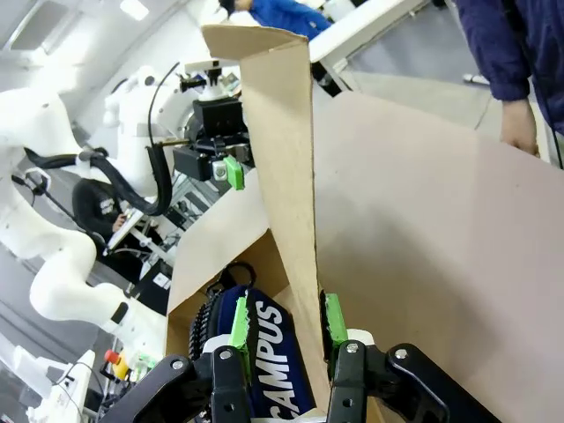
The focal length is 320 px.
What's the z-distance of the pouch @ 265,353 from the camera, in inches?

11.0

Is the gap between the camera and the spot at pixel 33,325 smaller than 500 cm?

Yes

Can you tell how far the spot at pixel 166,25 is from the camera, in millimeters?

4575

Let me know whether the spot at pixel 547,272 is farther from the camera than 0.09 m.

Yes

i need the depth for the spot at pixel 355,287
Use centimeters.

33.8

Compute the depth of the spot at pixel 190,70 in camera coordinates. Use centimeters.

35.4

